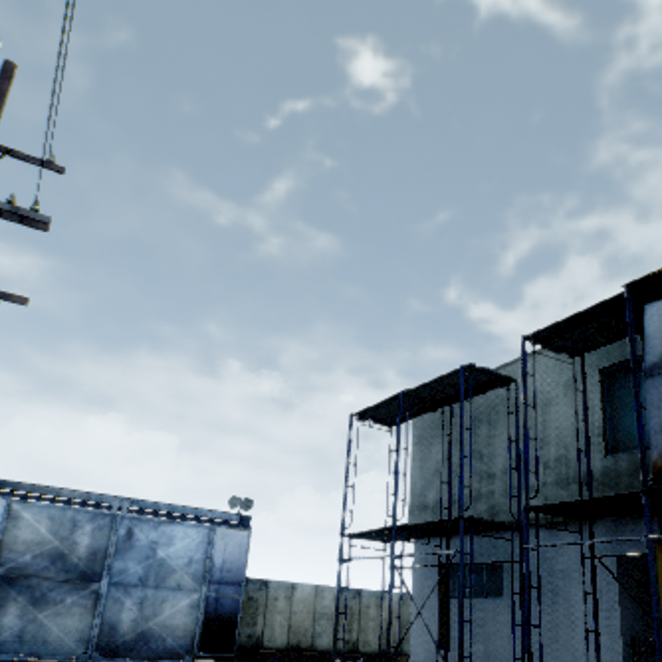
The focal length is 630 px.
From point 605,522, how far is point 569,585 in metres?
1.93

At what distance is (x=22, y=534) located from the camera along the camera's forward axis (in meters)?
24.1

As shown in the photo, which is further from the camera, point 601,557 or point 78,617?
point 78,617

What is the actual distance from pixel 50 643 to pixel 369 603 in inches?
559

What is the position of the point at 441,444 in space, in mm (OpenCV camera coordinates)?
(3875, 4101, 21825)

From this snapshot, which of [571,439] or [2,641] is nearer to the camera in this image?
[571,439]

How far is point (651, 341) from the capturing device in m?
12.3

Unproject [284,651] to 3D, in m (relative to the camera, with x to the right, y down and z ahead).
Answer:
(-2.05, 14.39, 27.21)

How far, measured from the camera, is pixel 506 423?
19.2 metres

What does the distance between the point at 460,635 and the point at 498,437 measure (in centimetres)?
656

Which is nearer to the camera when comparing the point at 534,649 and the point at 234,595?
the point at 534,649

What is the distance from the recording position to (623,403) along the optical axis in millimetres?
15806

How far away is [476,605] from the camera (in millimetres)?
18242

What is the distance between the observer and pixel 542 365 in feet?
60.7

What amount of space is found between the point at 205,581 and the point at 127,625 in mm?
3463

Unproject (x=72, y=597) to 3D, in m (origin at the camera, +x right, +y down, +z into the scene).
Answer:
(-9.98, 10.44, 24.04)

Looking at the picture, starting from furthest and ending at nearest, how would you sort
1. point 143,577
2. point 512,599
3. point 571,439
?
point 143,577 > point 571,439 > point 512,599

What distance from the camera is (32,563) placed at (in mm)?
23855

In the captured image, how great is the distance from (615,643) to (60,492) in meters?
20.9

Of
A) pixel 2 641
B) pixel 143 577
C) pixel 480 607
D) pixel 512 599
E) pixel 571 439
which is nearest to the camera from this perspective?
pixel 512 599

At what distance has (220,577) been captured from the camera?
26.8 meters

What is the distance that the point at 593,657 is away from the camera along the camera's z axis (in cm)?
1433

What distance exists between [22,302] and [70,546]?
1865cm
